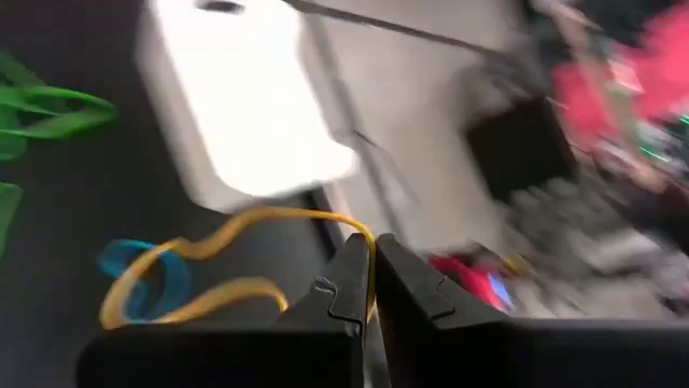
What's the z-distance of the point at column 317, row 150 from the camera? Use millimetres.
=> 364 mm
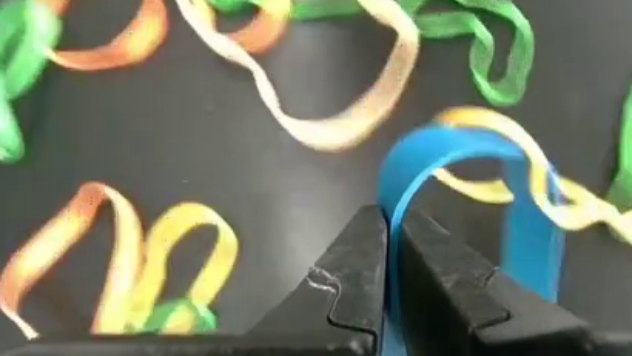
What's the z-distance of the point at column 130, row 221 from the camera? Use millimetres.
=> 212 mm
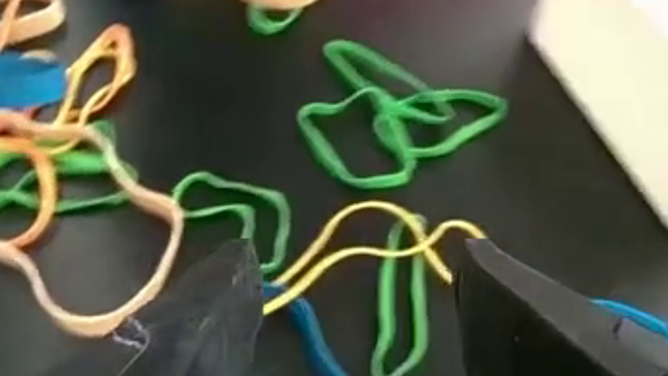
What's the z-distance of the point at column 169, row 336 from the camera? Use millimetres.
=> 69 mm
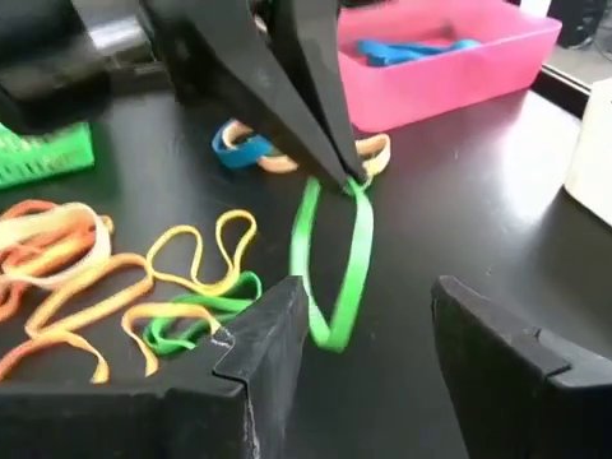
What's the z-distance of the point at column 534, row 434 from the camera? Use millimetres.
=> 59 mm
